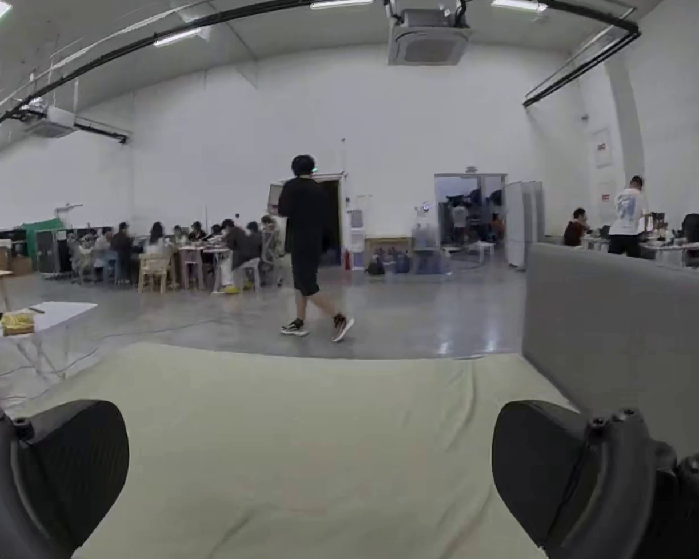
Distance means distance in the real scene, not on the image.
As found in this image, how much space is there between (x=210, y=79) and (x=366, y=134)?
168.66 inches

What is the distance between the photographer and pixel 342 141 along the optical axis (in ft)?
22.13

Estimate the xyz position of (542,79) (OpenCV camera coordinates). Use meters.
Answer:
(4.914, -4.649, 6.054)

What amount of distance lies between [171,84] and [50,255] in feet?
18.19

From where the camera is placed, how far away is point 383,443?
0.85 metres

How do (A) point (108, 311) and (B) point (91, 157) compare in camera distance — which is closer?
(A) point (108, 311)

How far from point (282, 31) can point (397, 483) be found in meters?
7.59

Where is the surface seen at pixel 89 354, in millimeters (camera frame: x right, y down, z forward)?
(-2313, 753, 2263)

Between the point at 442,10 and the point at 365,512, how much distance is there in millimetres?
4458

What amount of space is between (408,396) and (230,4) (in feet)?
21.05

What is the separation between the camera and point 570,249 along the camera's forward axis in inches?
38.49

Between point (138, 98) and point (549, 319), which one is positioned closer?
point (549, 319)

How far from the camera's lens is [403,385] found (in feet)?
3.92

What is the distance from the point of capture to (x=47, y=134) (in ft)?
13.26

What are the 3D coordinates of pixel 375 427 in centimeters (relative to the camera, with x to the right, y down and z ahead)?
(8.7, 45.2, 93.6)

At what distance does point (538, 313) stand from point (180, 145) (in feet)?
27.50

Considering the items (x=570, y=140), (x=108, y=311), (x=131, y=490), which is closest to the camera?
(x=131, y=490)

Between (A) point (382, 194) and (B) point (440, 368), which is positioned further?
(A) point (382, 194)

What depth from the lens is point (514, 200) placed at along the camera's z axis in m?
6.17

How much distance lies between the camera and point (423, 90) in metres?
6.41

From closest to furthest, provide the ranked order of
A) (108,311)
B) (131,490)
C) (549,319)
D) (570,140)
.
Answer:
(131,490) → (549,319) → (108,311) → (570,140)

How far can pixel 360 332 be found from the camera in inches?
130.55

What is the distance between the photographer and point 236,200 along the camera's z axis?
23.322 feet
